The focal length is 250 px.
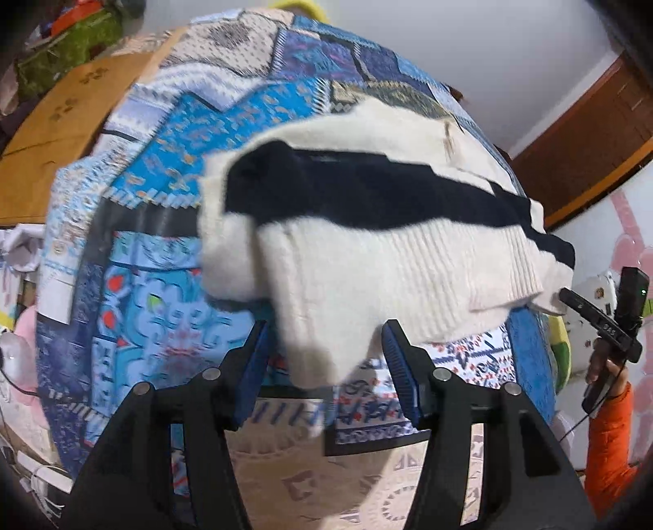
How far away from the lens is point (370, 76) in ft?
1.322

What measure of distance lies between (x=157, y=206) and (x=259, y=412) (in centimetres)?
18.7

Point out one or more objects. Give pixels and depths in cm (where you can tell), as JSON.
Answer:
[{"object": "blue patchwork quilt", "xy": [163, 163], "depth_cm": 20.4}, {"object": "cream knitted sweater", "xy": [367, 265]}]

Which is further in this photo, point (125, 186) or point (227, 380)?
point (125, 186)

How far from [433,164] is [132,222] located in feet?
1.037

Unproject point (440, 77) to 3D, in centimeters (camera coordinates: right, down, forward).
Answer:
(76.0, -124.3, 120.8)

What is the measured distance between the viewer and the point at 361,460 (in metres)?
0.107

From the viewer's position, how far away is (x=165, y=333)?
14.8 cm

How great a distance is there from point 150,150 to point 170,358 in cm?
22.7

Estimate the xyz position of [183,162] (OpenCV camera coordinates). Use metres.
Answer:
(-0.136, -0.095, 0.196)

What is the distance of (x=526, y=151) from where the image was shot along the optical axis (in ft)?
5.241

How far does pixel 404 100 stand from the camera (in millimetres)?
333

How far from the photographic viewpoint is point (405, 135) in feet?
0.819

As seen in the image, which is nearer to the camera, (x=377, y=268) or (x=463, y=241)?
(x=377, y=268)

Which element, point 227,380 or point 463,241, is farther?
point 463,241

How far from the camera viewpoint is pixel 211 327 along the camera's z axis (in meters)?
0.148

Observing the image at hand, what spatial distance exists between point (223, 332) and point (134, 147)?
243 mm

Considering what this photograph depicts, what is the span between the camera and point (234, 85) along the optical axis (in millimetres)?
346
